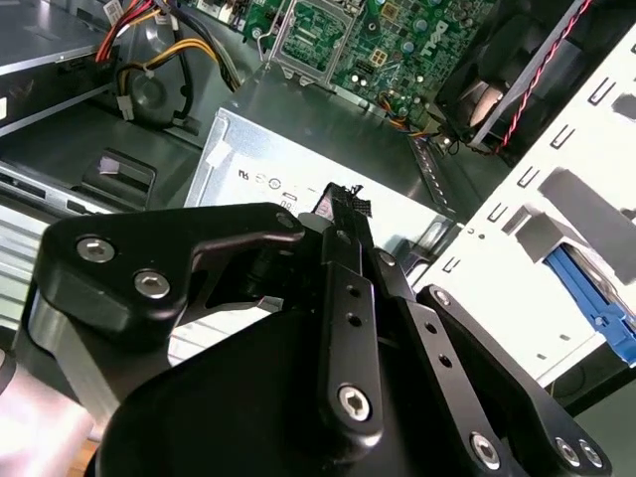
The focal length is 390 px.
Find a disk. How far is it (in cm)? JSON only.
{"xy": [596, 303], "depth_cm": 30.0}
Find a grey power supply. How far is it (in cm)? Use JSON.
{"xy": [299, 149], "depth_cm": 20.0}
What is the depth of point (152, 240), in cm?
8.2
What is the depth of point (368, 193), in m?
0.211
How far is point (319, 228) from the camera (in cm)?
13.3
